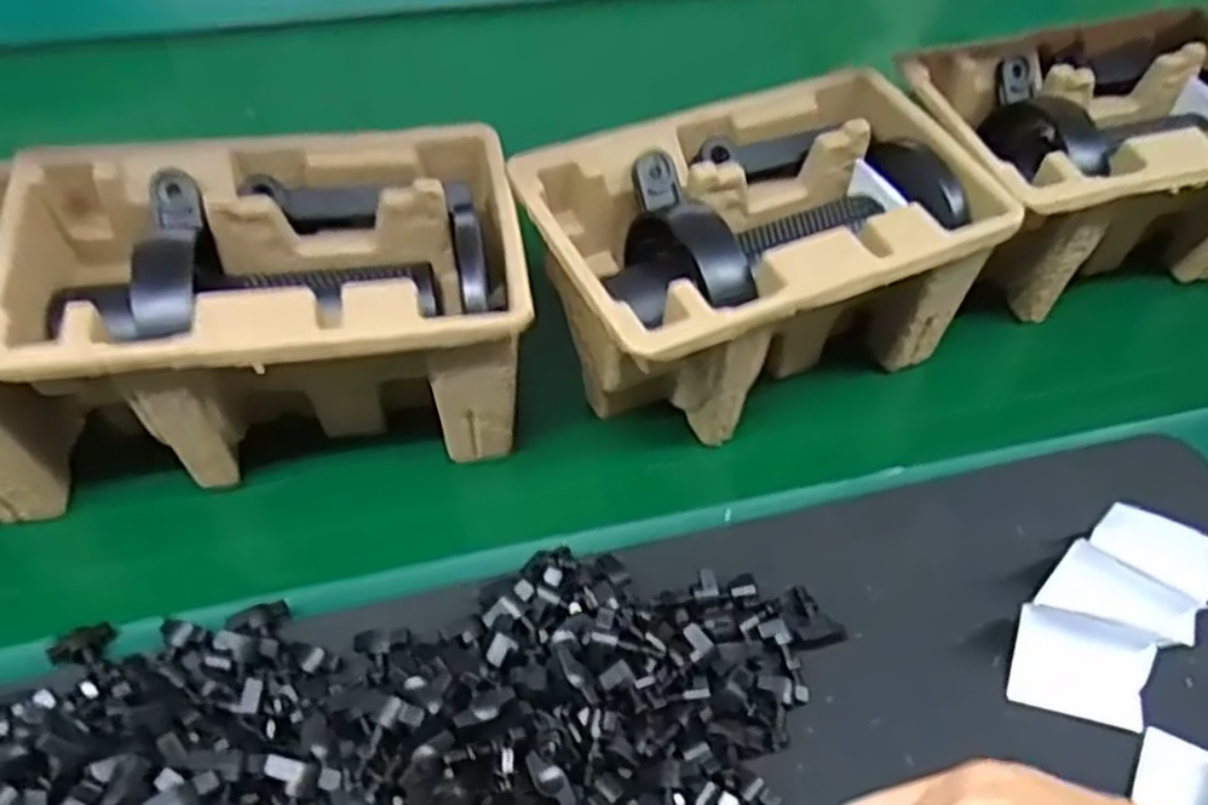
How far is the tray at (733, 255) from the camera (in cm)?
48.9
